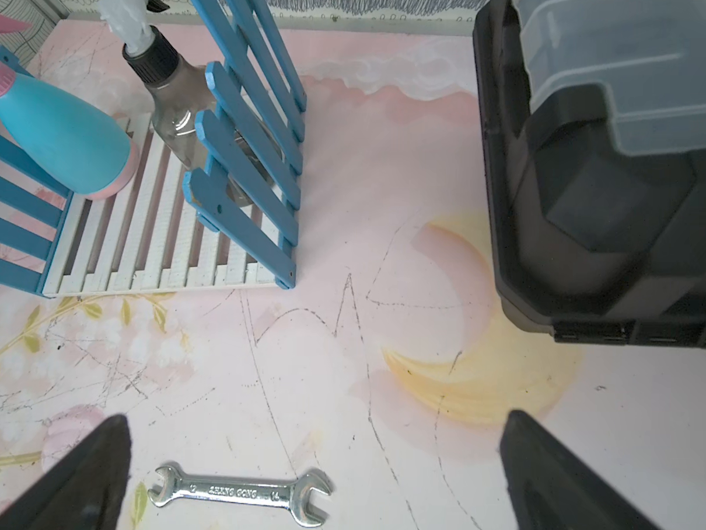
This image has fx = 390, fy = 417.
Of two statements, 'the bottle near (69, 136) is left of the centre' and 'the bottle near (69, 136) is right of the centre', which is false, the first or the second?
the second

Which border of the frame, right or left, lies furthest from the bottle near (69, 136)?
right

